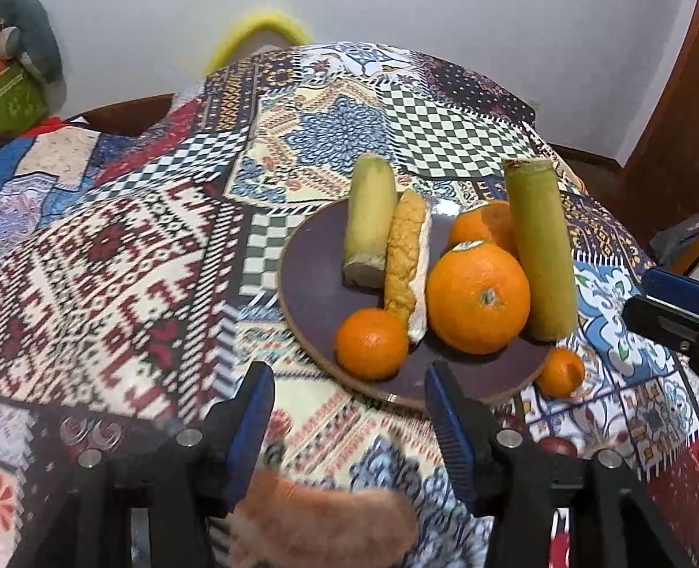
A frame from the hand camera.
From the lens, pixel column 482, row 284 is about 7 inches away.
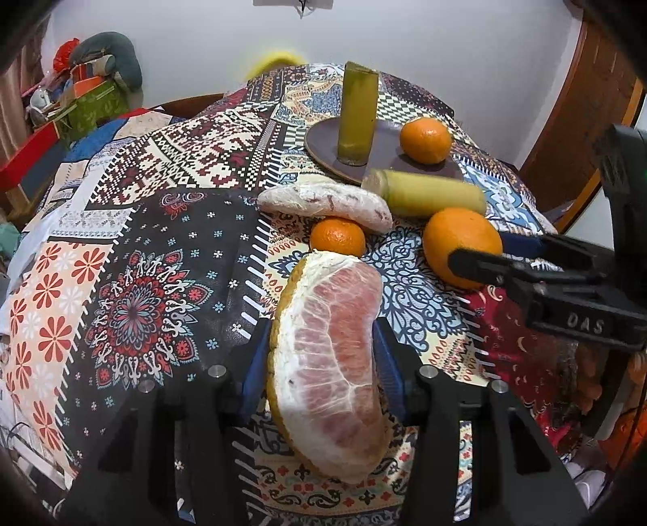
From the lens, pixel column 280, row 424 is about 3 inches away.
